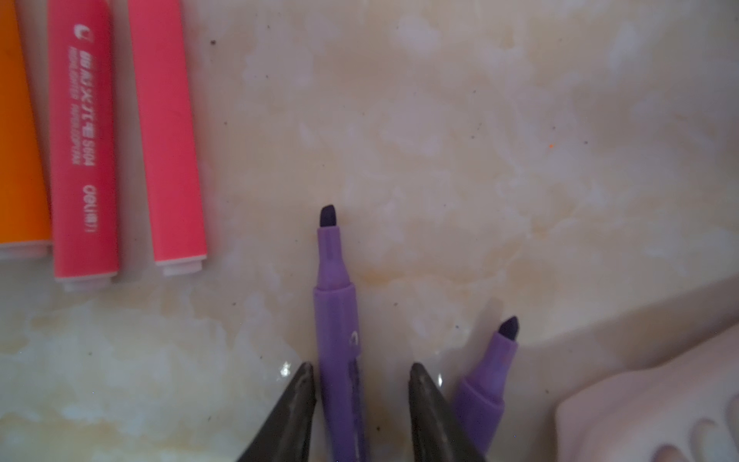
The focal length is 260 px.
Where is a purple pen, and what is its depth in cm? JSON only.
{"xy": [335, 294], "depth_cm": 8.6}
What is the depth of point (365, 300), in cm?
9.8
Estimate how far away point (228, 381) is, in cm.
9.9
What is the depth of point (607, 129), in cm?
9.6
